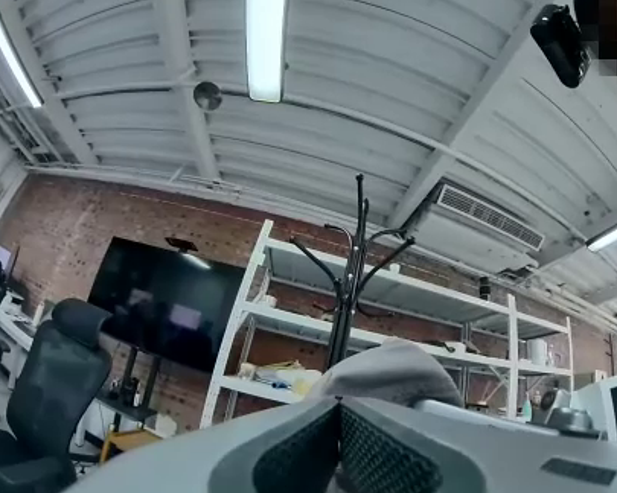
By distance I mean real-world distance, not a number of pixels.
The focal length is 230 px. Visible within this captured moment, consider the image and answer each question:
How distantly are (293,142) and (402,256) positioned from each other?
4.948 feet

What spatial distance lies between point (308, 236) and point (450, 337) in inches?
66.68

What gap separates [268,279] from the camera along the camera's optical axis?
1897 millimetres

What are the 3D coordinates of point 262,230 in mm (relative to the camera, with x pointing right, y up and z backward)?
(-286, 103, -1454)

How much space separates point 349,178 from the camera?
215.6 centimetres

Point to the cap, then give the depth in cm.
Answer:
(387, 365), 14.1 cm

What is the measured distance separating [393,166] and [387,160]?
0.08 m

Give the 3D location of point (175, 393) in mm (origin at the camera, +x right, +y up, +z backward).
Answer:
(-1071, -1095, -1459)

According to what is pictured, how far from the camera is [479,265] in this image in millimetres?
2127

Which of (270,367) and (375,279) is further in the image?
(375,279)

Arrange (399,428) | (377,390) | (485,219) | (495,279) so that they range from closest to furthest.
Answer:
(399,428)
(377,390)
(485,219)
(495,279)

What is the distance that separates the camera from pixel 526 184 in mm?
1491

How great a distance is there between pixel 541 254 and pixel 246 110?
345.7cm

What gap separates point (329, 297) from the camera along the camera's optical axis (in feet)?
6.36

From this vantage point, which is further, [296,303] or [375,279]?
[296,303]

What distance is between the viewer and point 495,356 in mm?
1794

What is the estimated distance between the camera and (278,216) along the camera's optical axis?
2.28 metres

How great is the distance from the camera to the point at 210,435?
70mm
